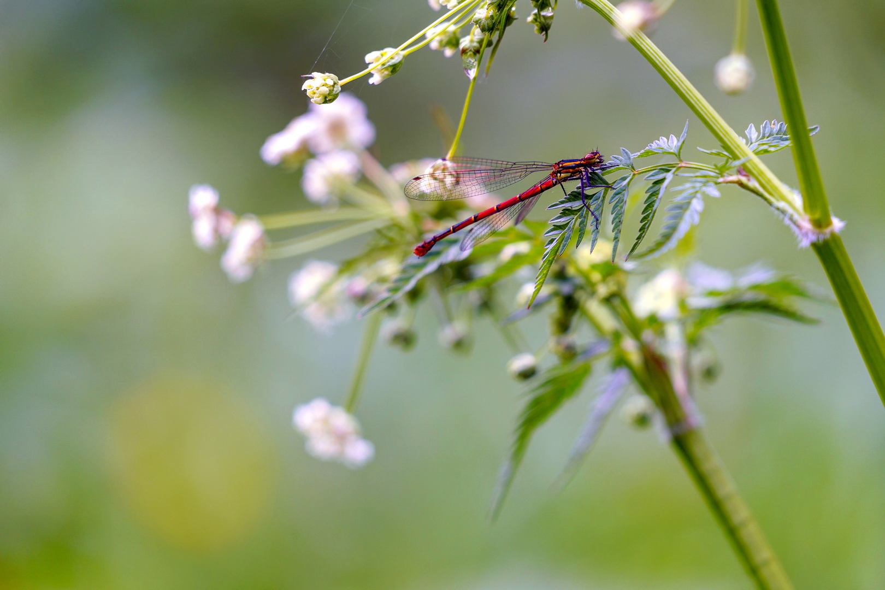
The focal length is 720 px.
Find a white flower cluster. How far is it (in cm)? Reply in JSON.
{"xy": [325, 147], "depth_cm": 15.3}
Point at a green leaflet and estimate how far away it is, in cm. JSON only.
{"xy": [536, 416], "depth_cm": 11.8}
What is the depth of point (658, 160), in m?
0.088
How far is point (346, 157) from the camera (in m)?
0.154
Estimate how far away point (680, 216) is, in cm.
8.5
